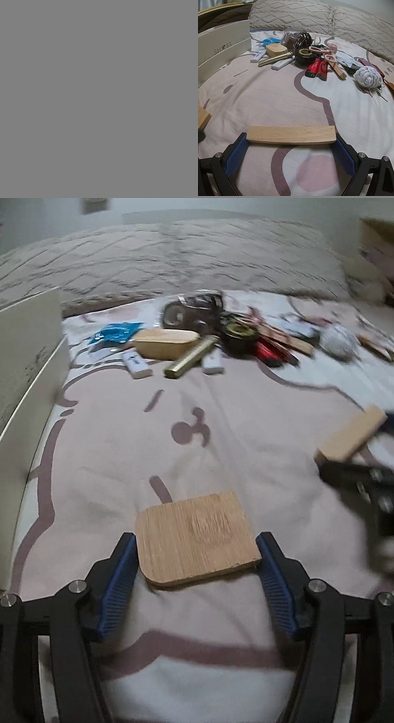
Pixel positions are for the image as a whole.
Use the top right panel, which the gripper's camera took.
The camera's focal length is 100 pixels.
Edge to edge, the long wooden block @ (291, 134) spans 1.8 centimetres.
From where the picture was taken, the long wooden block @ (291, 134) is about 9.7 centimetres away.
